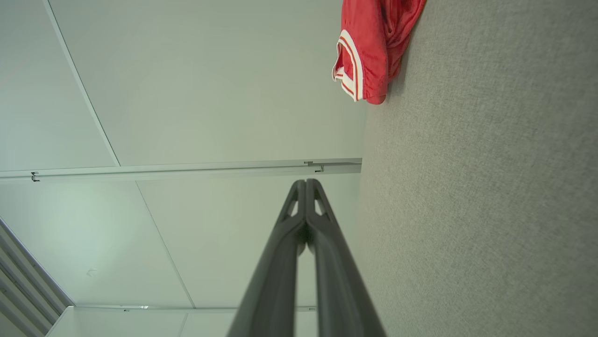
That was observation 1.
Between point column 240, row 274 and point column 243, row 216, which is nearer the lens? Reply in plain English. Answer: Point column 243, row 216 and point column 240, row 274 differ in depth, and the closer of them is point column 243, row 216.
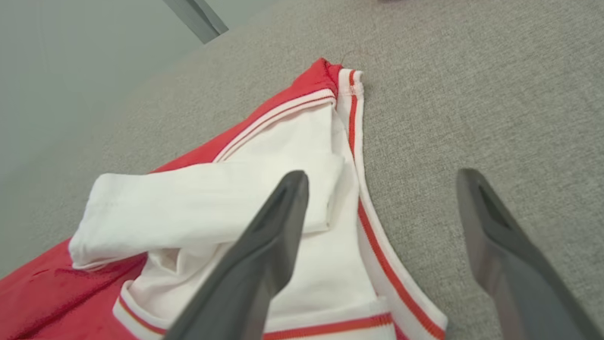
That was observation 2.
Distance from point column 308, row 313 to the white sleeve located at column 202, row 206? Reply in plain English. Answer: A string stretched from the white sleeve located at column 202, row 206 to point column 308, row 313 would measure 0.074 meters.
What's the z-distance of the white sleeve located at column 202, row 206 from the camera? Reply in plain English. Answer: The estimated depth of the white sleeve located at column 202, row 206 from the camera is 0.183 meters.
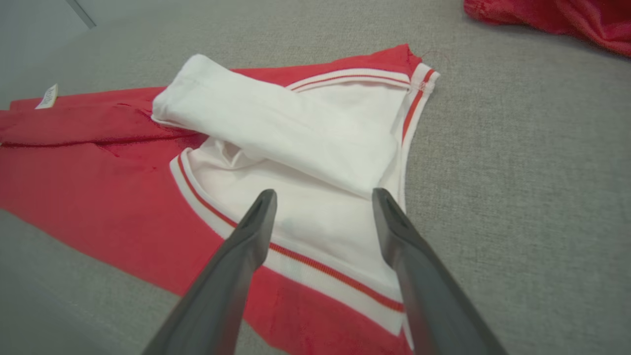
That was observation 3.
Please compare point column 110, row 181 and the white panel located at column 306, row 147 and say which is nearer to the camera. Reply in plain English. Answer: Looking at point column 110, row 181 and the white panel located at column 306, row 147, the camera sits closer to the white panel located at column 306, row 147.
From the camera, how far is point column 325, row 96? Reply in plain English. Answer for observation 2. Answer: The depth of point column 325, row 96 is 0.196 meters.
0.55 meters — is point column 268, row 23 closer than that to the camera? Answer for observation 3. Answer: yes
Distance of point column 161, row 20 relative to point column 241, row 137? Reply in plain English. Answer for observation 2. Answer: The actual distance between point column 241, row 137 and point column 161, row 20 is close to 0.658 meters.
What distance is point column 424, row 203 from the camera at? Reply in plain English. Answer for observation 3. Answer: The z-distance from the camera to point column 424, row 203 is 0.123 meters.
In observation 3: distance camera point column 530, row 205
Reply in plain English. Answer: From where the picture was taken, point column 530, row 205 is about 0.112 meters away.
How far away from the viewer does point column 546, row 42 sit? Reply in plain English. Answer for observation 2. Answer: Point column 546, row 42 lies at roughly 0.155 meters from the camera.
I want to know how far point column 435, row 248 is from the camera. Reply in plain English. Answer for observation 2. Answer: Point column 435, row 248 has a depth from the camera of 0.140 meters.
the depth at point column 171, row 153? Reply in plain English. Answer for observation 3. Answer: Relative to the camera, point column 171, row 153 sits at a depth of 0.175 meters.
